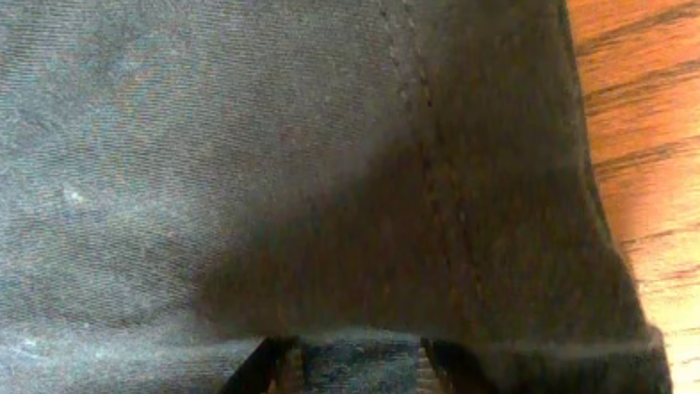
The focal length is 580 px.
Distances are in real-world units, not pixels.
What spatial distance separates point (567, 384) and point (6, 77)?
0.329ft

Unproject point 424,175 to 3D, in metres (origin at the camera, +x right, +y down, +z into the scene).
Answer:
(0.011, -0.003, 0.083)

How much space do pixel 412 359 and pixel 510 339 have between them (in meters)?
0.017

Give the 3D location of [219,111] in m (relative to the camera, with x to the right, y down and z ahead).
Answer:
(-0.019, -0.013, 0.084)

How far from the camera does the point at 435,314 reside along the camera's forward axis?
92mm

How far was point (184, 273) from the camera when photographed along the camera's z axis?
9.7 centimetres

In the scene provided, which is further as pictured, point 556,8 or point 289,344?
point 289,344

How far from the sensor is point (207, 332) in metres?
0.102

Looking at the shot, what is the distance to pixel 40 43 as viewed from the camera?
84 millimetres

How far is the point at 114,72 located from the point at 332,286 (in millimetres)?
46

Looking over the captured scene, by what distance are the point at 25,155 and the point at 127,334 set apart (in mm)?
35

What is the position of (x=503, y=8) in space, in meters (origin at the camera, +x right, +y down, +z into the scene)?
(0.020, -0.024, 0.072)

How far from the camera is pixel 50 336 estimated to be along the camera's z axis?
106 mm

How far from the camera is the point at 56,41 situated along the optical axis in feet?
0.273

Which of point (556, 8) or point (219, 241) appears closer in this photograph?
point (556, 8)

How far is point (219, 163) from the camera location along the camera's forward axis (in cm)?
8.8

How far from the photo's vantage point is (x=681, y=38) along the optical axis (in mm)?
70

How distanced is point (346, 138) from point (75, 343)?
6.4 cm

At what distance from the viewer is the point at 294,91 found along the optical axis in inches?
3.20

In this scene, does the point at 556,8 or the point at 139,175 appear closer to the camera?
the point at 556,8

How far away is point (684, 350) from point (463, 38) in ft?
0.194
